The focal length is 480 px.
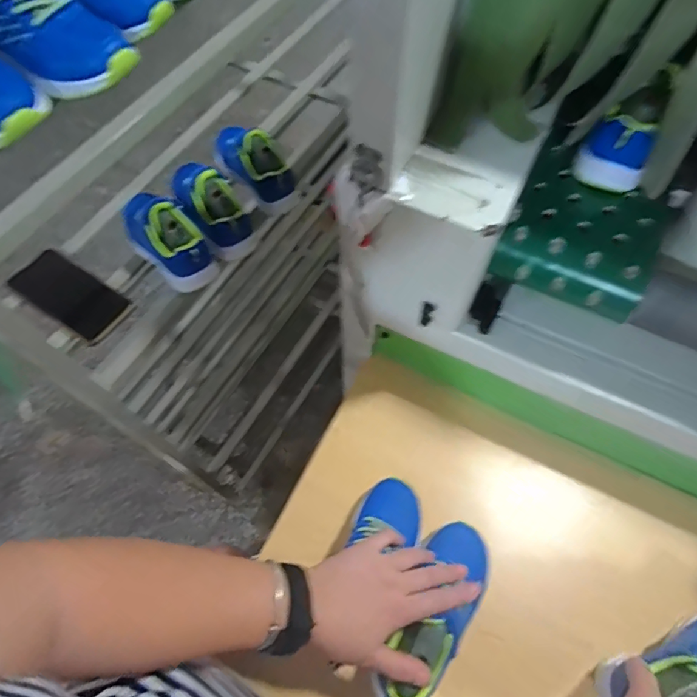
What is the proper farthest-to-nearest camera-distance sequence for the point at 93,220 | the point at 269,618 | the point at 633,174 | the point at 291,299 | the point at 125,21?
the point at 291,299 > the point at 93,220 > the point at 633,174 > the point at 125,21 > the point at 269,618

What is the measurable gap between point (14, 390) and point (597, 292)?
5.015 ft

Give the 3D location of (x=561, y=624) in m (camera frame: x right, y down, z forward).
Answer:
(0.243, 0.315, 0.543)

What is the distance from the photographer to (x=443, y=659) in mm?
452

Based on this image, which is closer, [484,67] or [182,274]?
[484,67]

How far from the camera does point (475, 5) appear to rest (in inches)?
15.55

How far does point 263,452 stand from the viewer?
1208 mm

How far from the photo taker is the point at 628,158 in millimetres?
464

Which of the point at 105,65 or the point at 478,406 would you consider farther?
the point at 478,406

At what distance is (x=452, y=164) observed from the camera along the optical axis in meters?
0.44

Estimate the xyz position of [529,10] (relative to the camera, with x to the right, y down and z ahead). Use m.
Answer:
(0.141, -0.264, 0.371)

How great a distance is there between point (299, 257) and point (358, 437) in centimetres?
73.7

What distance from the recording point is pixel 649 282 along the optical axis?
1.451 feet

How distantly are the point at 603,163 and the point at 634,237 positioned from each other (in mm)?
87

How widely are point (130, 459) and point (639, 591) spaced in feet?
4.01

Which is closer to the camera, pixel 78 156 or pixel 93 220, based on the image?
pixel 78 156

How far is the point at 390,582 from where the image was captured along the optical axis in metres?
0.44

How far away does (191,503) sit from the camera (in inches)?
50.41

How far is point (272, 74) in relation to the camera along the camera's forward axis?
0.81 m

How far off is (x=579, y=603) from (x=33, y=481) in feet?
4.47

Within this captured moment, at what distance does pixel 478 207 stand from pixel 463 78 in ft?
0.40

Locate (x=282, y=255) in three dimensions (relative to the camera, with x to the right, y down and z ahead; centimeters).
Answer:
(-16.4, -23.2, 118.6)

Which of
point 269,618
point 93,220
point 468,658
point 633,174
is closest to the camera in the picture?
point 269,618
